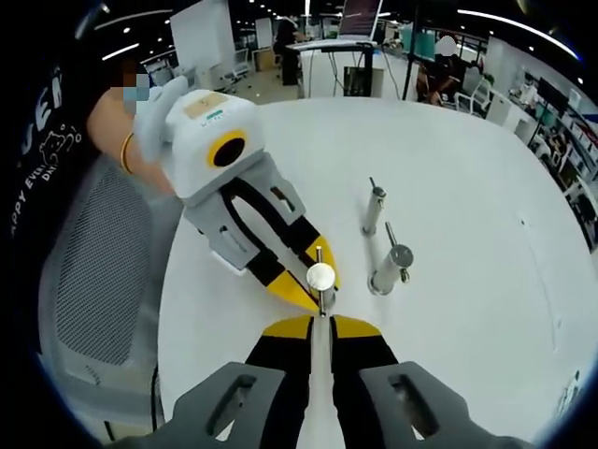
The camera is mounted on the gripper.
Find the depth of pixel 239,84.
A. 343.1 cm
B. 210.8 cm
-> A.
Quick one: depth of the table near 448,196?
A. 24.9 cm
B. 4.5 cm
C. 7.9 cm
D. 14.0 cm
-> A.
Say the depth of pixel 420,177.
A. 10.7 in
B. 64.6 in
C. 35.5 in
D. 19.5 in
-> A.
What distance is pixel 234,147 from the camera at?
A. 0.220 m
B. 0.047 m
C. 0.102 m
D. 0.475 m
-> C.
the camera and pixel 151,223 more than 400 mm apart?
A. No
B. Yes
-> A.
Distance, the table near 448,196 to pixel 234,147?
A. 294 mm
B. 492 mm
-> A.
